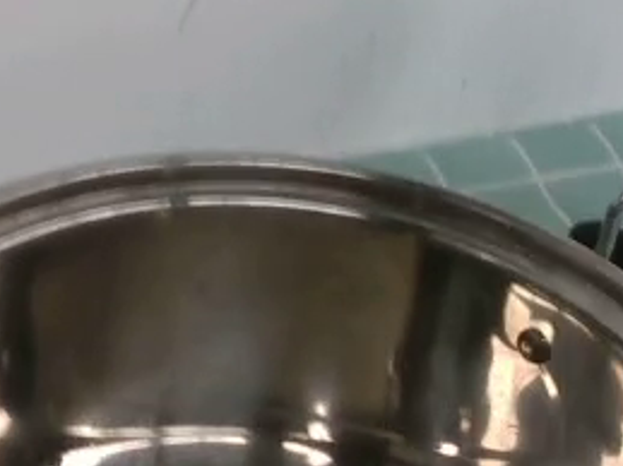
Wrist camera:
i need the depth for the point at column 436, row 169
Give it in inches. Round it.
26 inches
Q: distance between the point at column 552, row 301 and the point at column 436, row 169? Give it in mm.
277 millimeters
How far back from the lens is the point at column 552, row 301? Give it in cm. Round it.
39 centimeters
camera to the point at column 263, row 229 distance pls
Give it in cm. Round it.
41 centimeters
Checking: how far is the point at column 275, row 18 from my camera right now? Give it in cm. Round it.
60 centimeters
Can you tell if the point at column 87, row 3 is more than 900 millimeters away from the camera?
no
